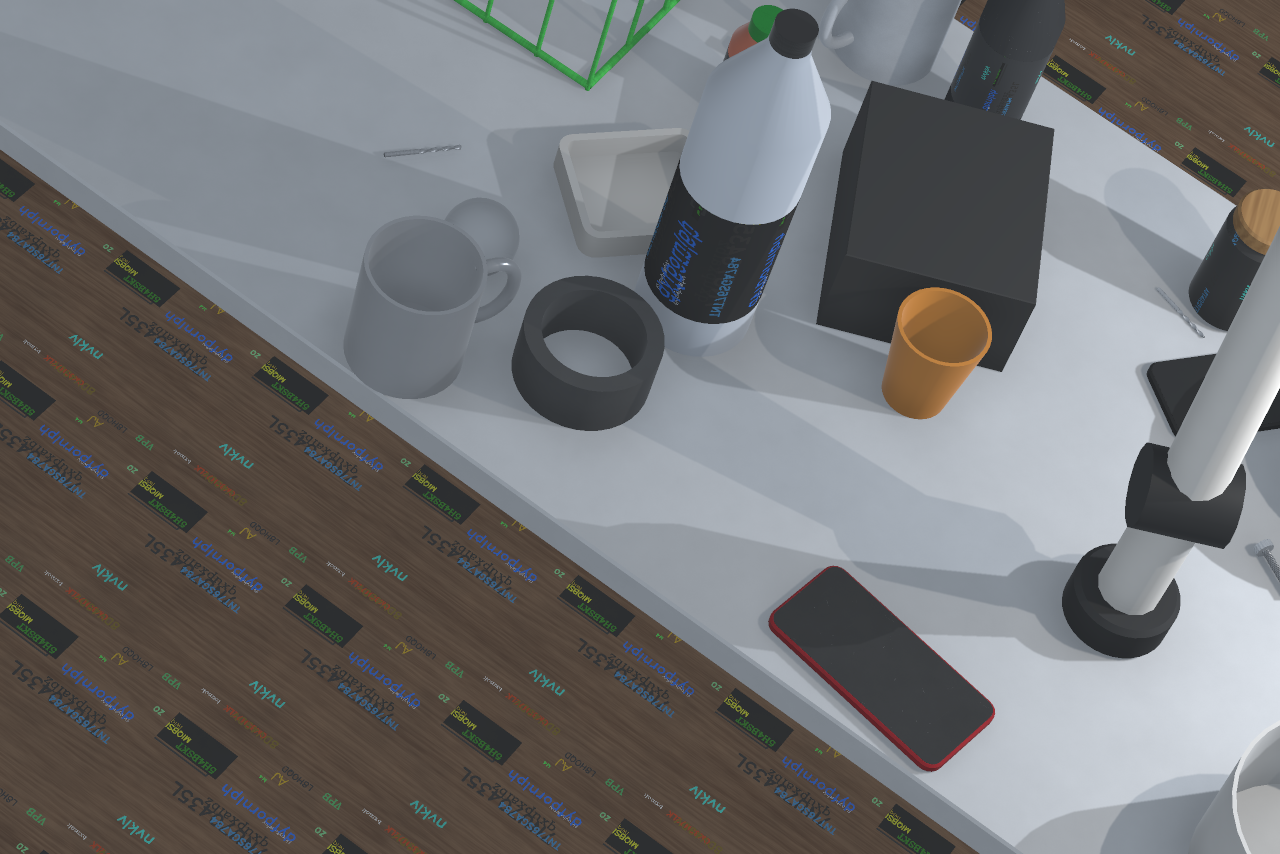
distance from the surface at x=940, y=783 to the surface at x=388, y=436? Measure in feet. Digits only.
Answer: 3.4
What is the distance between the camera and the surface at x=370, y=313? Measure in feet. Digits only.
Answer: 7.7
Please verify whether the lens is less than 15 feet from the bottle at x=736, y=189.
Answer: Yes.
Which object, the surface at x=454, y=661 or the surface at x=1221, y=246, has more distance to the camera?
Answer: surface at x=454, y=661
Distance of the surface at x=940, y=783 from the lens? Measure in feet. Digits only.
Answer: 7.6
